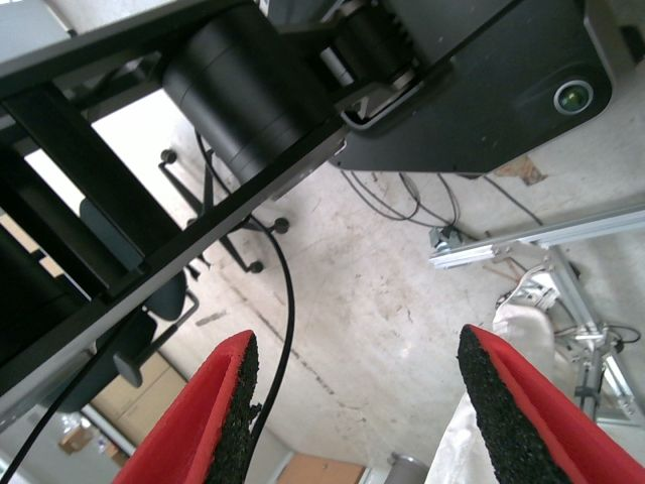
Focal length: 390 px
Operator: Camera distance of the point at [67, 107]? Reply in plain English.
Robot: In camera coordinates, the point at [67, 107] has a depth of 249 mm.
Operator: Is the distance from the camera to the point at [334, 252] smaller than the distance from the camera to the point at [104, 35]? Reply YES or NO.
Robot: NO.
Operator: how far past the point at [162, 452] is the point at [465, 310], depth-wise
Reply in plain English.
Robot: The distance from the camera to the point at [465, 310] exceeds that to the point at [162, 452] by 1368 mm.
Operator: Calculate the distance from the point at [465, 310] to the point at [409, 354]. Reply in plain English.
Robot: The vector from the point at [465, 310] to the point at [409, 354] has a length of 471 mm.
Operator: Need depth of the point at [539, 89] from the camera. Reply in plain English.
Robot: From the viewpoint of this photo, the point at [539, 89] is 636 mm away.
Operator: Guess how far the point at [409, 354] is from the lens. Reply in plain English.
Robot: The estimated depth of the point at [409, 354] from the camera is 1800 mm.
